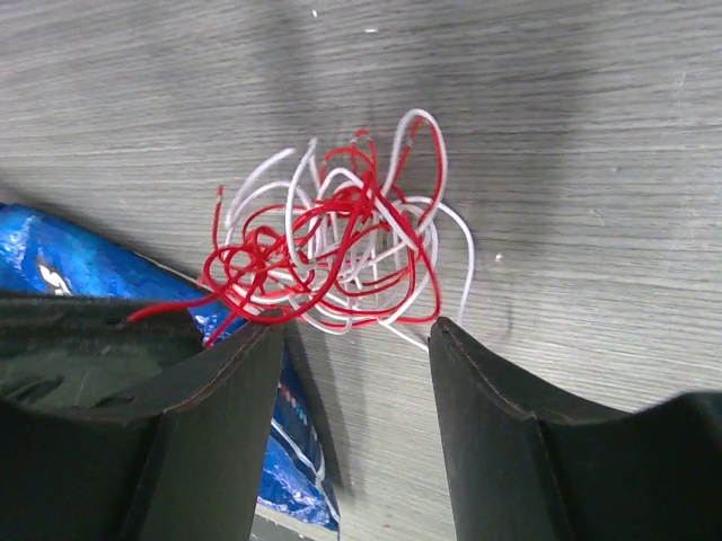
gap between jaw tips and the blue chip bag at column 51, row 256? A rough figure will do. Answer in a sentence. Measured from the fingertips, the blue chip bag at column 51, row 256 is 9 inches away.
